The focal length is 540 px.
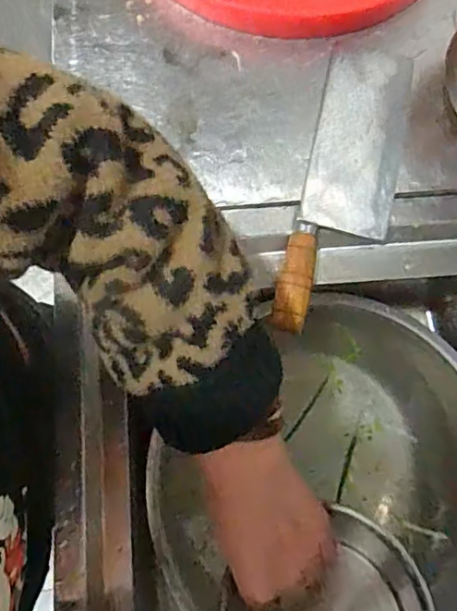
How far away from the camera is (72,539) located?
49.4 cm

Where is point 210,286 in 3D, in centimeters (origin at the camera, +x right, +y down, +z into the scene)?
(-0.9, -1.2, 28.3)

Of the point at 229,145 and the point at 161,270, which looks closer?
the point at 161,270

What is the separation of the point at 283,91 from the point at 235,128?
0.213 ft

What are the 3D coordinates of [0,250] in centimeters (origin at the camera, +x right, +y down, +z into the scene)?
(-9.8, -2.5, 22.5)

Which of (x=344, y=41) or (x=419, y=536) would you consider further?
(x=419, y=536)

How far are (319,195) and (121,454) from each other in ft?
0.991

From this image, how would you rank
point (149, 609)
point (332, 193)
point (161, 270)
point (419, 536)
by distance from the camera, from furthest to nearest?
point (419, 536), point (149, 609), point (332, 193), point (161, 270)

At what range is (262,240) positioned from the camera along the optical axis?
53.3cm

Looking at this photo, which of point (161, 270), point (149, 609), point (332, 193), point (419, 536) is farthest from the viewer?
point (419, 536)

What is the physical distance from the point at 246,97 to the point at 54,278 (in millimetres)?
266

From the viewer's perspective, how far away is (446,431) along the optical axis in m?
0.724

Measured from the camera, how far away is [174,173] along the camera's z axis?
265 mm

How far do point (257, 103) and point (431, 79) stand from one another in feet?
0.618

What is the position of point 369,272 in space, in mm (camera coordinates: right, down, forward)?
(137, -38, 543)

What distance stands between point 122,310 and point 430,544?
57.9 cm

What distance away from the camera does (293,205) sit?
0.531 m

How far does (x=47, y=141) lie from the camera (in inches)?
8.49

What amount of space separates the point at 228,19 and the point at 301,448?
1.645 feet

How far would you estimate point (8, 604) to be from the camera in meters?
0.257

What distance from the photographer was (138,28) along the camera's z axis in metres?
0.534

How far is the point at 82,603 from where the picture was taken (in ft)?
1.608

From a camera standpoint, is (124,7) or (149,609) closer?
(124,7)
